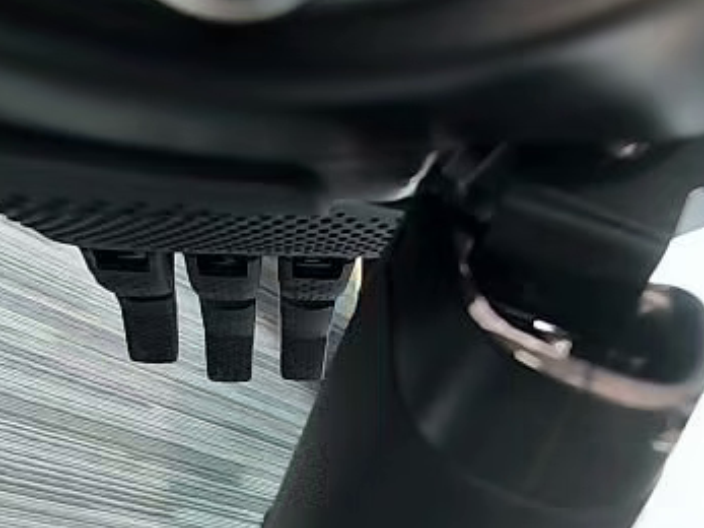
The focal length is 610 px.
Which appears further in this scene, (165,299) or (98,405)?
(98,405)

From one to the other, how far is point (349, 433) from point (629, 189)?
38mm

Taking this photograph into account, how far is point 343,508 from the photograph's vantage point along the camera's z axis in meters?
0.065

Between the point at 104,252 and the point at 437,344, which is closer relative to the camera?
the point at 437,344

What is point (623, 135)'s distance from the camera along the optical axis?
0.205 ft

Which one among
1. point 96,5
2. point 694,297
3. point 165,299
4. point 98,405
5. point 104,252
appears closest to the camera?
point 96,5

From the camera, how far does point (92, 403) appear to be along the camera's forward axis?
2.117 feet

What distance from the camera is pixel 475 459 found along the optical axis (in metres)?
0.059

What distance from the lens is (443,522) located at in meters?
0.061

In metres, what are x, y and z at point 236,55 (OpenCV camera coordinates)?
(-0.009, -0.016, 0.051)

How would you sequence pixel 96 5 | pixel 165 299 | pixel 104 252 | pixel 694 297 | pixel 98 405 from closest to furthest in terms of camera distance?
pixel 96 5, pixel 694 297, pixel 104 252, pixel 165 299, pixel 98 405

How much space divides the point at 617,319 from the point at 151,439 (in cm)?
69.3

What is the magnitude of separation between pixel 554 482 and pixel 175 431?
0.710 metres

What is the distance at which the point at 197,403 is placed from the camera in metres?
0.746

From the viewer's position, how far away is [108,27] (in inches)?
1.94

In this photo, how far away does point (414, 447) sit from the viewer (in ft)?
0.201

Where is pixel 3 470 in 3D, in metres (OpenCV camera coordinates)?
(-0.341, 0.199, 0.549)

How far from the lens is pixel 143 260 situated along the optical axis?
13.2cm

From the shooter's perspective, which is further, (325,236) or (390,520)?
(325,236)

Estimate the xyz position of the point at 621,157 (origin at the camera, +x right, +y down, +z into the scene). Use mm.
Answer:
(26, -10, 66)

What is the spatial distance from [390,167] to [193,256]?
9.3 cm
